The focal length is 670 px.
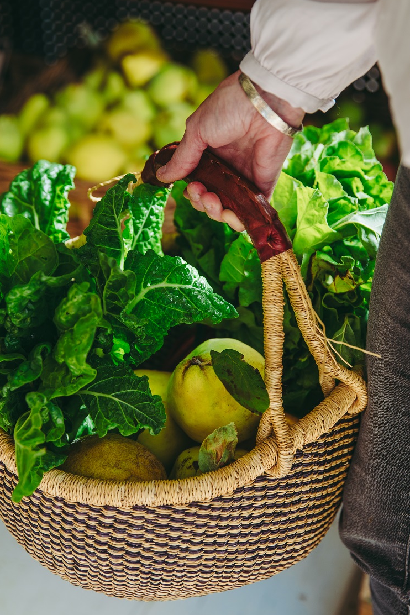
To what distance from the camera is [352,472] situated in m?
0.81

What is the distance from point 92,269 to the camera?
2.52ft

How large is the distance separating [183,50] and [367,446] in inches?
58.9

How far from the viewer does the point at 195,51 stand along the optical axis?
1884 millimetres

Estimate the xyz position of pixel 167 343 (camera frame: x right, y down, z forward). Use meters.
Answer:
(-0.06, 0.05, 1.01)

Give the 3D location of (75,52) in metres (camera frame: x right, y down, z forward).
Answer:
(-0.39, -0.76, 1.96)

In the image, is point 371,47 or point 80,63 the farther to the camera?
point 80,63

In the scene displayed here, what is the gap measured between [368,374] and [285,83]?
1.06 ft

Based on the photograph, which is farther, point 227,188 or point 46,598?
point 46,598

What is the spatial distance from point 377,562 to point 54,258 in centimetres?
51

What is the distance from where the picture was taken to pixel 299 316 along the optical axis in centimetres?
68

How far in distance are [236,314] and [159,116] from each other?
1037 mm

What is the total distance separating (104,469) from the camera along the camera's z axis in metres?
0.72

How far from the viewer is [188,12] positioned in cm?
200

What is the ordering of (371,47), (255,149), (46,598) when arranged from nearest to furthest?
1. (371,47)
2. (255,149)
3. (46,598)

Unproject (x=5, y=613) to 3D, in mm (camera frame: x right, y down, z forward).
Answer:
(-335, 511, 1140)

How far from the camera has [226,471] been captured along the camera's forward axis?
0.69 m

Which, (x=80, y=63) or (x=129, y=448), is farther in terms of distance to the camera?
(x=80, y=63)

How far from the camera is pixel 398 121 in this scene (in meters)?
0.52

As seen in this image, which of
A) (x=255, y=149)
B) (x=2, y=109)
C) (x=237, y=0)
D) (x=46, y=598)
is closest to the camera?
(x=255, y=149)

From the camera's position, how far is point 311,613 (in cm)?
116

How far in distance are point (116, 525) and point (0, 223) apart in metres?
0.35

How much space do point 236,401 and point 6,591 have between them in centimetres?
67
